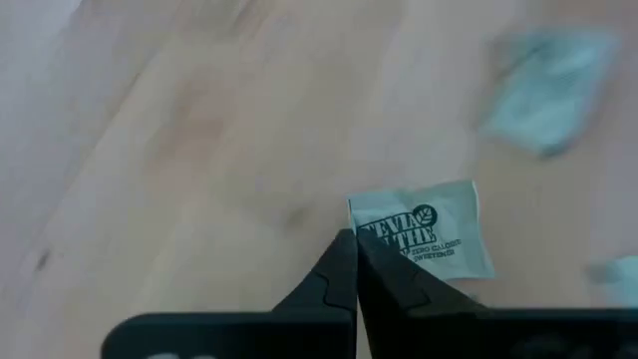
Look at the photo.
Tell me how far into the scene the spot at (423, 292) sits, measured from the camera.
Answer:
0.064 metres
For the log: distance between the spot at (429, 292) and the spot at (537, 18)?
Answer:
0.144 metres
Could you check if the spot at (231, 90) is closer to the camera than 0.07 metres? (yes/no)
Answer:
No
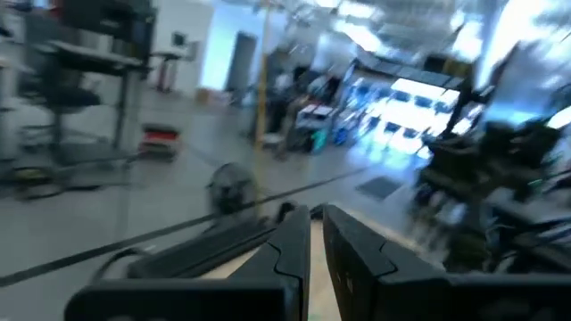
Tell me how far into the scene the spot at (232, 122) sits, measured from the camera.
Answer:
5.921 metres
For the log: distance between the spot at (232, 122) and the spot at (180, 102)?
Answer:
1.166 metres
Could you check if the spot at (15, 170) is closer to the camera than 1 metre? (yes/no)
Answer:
No
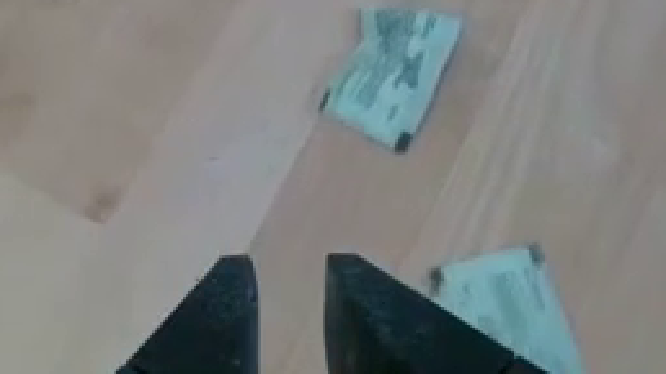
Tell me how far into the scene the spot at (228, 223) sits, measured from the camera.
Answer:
0.276 metres
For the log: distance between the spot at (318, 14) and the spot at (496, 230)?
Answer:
0.099 metres
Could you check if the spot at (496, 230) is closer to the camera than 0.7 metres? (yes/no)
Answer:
Yes
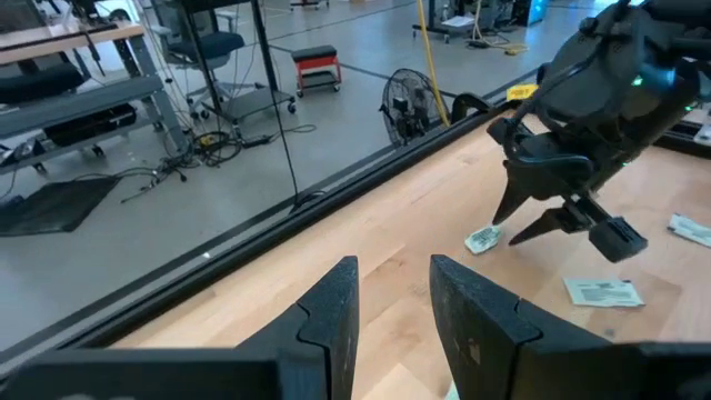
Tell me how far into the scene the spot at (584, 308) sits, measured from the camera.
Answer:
0.338 metres
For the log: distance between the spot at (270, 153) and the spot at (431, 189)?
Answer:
2.116 metres
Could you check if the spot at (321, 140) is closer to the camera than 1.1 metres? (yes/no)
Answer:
No
